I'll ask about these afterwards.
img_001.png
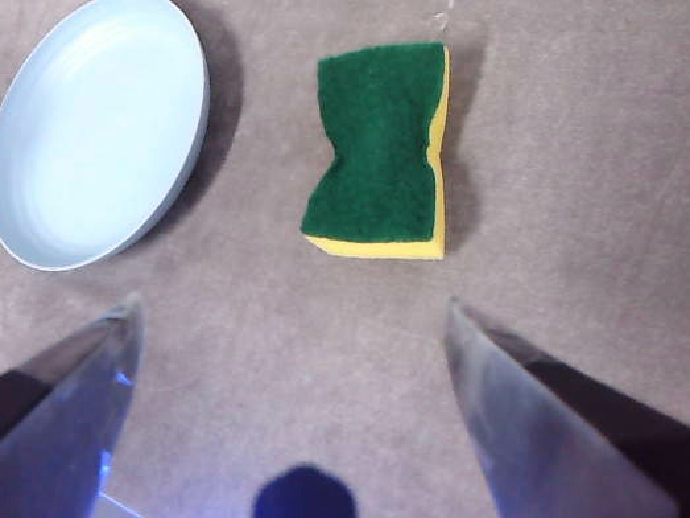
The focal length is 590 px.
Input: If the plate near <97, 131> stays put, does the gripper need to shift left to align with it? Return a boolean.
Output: true
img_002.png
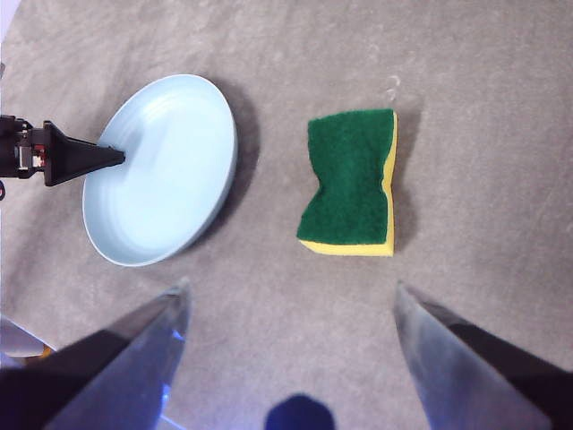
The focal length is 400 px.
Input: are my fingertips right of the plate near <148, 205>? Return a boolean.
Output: true
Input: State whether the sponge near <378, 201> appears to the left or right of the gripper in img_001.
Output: right
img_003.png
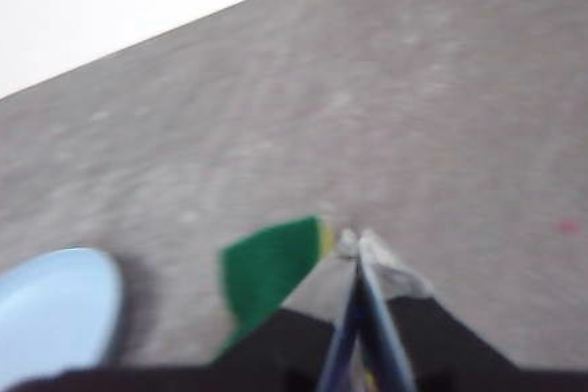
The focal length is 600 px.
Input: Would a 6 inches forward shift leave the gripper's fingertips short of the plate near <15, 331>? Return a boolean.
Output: true
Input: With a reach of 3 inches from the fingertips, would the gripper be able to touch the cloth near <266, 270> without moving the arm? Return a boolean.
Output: false
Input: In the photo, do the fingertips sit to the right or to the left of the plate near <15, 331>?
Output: right
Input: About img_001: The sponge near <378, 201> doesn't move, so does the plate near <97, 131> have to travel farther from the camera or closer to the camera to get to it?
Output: closer
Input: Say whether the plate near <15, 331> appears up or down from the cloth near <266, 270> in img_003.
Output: down
